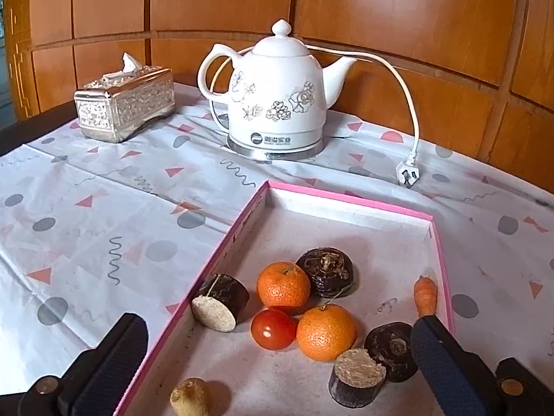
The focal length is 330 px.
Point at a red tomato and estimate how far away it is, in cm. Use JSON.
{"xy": [274, 329], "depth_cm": 20.4}
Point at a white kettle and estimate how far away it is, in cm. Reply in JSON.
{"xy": [279, 100], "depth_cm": 41.0}
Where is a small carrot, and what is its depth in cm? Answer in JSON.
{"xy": [426, 295], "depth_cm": 24.3}
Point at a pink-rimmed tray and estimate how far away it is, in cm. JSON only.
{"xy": [176, 318], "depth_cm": 20.0}
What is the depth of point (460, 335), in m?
0.230
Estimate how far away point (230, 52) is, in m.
0.431
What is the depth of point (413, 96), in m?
0.488
